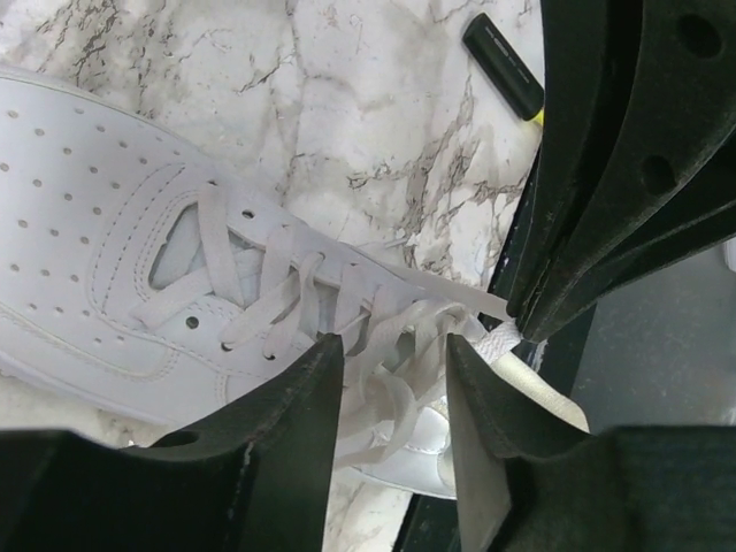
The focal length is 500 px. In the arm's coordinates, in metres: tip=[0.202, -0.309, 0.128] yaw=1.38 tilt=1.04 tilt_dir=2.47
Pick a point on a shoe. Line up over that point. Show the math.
Shoe: pixel (41, 230)
Spot straight below the gripper: (363, 339)
Error right in the picture: about -0.083 m
Error up in the picture: about 0.034 m
Picture right, in the arm's axes = (cos(yaw), sin(yaw)) = (cos(1.38), sin(1.38)) = (0.190, 0.982)
Picture up, in the arm's axes = (-sin(yaw), cos(yaw)) = (-0.982, 0.190)
Move = error right * picture right + error up * picture up = -0.083 * (0.190, 0.982) + 0.034 * (-0.982, 0.190) = (-0.049, -0.075) m
Goal = tip + move = (0.202, -0.309) + (-0.049, -0.075) = (0.153, -0.384) m
Distance to move = sqrt((-0.049)^2 + (-0.075)^2) = 0.090 m
Already lined up (within 0.02 m)? 0.090 >= 0.02, so no
